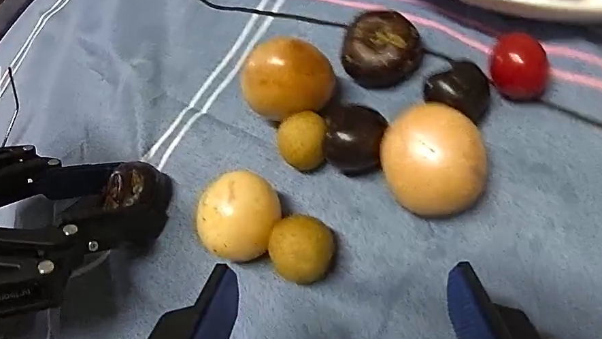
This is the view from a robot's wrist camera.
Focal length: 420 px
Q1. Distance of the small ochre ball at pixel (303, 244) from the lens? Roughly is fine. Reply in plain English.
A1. From where the picture was taken, the small ochre ball at pixel (303, 244) is about 16 cm away.

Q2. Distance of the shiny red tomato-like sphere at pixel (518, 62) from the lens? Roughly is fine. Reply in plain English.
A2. From where the picture was taken, the shiny red tomato-like sphere at pixel (518, 62) is about 18 cm away.

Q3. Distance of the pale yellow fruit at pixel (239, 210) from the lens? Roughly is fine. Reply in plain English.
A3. From where the picture was taken, the pale yellow fruit at pixel (239, 210) is about 16 cm away.

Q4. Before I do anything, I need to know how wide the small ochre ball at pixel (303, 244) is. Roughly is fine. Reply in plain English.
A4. To fit around the small ochre ball at pixel (303, 244), the fingers should spread 3 cm.

